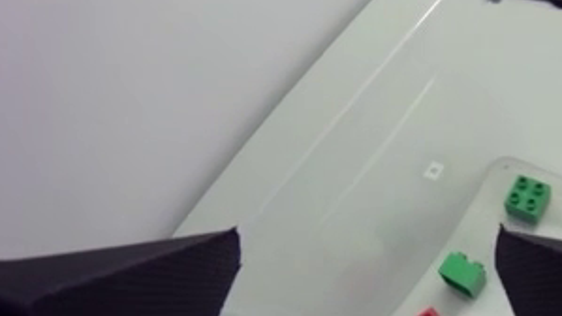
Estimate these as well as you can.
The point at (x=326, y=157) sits twenty-six centimetres from the camera.
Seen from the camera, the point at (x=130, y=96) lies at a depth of forty-eight centimetres.
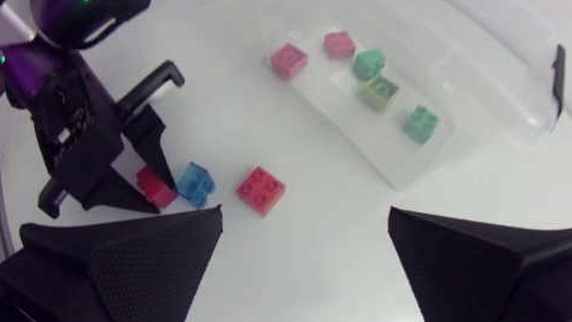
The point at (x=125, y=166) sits twenty-six centimetres from the camera.
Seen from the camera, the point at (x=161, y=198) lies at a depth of twenty-three centimetres.
